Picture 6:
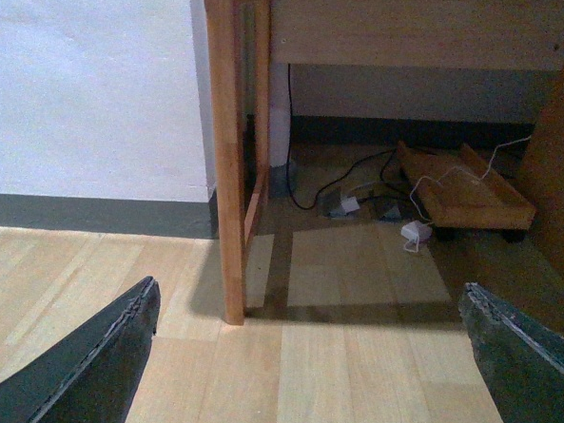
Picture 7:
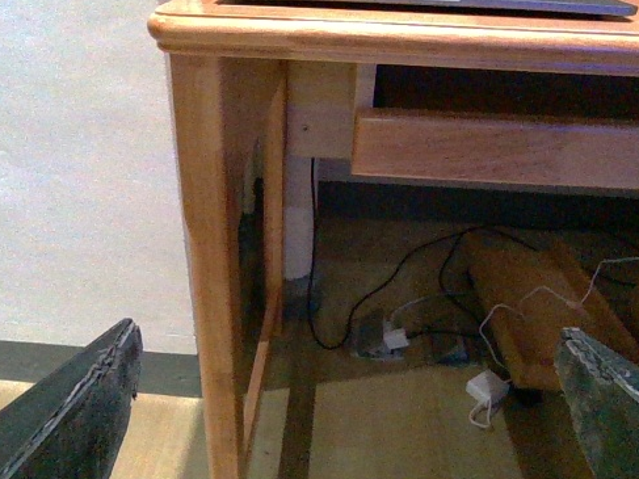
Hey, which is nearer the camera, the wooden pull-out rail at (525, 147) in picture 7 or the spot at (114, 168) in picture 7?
the wooden pull-out rail at (525, 147) in picture 7
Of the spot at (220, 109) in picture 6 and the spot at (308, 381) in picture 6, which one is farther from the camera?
the spot at (308, 381) in picture 6
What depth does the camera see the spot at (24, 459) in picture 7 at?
roughly 64 millimetres
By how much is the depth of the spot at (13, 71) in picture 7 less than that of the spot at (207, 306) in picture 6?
146 millimetres
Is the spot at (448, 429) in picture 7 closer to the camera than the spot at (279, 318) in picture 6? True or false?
false
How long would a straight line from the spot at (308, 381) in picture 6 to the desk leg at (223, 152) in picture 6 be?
roughly 405 millimetres
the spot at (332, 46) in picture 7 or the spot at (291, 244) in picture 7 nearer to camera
the spot at (332, 46) in picture 7
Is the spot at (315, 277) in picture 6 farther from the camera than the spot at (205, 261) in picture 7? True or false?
true
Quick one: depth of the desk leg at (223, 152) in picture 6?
roughly 556 millimetres
